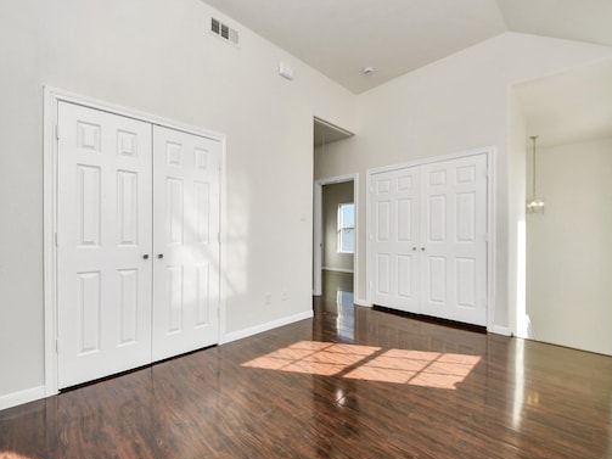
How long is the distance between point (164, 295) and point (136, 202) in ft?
2.83

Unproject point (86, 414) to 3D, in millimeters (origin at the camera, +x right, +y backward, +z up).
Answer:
(-1403, -2017, -1190)

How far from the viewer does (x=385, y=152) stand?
4819 mm

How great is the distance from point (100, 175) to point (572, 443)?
11.7ft

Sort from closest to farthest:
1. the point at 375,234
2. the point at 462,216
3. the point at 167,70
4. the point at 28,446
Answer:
the point at 28,446, the point at 167,70, the point at 462,216, the point at 375,234

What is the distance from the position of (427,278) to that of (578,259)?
11.9 ft

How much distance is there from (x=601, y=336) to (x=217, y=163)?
22.6ft

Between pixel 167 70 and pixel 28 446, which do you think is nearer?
pixel 28 446

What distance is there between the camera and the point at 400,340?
338 centimetres

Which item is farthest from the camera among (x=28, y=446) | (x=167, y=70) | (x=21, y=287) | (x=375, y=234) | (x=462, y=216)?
(x=375, y=234)

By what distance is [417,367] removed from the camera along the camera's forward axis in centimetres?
270

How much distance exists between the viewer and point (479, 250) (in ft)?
12.5

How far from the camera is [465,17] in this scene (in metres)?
3.42

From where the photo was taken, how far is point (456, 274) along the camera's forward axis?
4.00 m

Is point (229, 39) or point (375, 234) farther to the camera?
point (375, 234)

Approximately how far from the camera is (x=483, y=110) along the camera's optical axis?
12.6 feet

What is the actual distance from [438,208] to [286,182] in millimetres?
2043

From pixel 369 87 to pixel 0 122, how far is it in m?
4.39

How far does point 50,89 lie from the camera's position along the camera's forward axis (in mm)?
2336

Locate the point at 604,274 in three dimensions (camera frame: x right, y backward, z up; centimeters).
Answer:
(521, -543, -79)

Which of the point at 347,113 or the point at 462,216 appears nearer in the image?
the point at 462,216

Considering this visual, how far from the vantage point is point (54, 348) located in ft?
7.49

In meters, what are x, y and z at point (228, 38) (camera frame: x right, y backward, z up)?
(-0.83, -3.48, 2.04)
